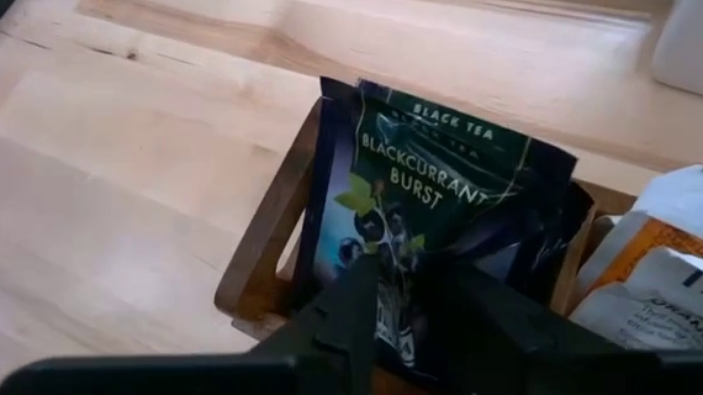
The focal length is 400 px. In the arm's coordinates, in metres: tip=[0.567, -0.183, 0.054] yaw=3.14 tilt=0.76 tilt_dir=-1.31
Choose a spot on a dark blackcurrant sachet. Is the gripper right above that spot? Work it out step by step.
Dark blackcurrant sachet: at (431, 211)
Spot straight below the gripper: (412, 269)
Error right in the picture ~ 0.008 m
Error up in the picture ~ 0.009 m
Picture right, in the arm's axes = (cos(yaw), sin(yaw)) = (cos(3.14), sin(3.14)) = (-1.000, 0.002)
Picture up, in the arm's axes = (-sin(yaw), cos(yaw)) = (-0.002, -1.000)
Move = error right * picture right + error up * picture up = 0.008 * (-1.000, 0.002) + 0.009 * (-0.002, -1.000) = (-0.008, -0.009) m
New position = tip + move = (0.567, -0.183) + (-0.008, -0.009) = (0.559, -0.192) m
Length of the move = sqrt((-0.008)**2 + (-0.009)**2) = 0.012 m
Lined up (within 0.02 m)? 0.012 < 0.02, so yes
